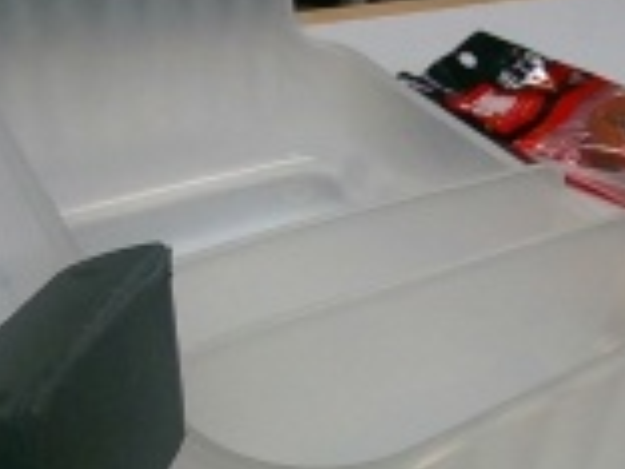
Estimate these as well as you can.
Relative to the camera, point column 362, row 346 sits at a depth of 18.9 centimeters.
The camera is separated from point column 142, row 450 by 9.3 centimeters.
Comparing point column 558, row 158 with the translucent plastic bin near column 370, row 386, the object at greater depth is point column 558, row 158.
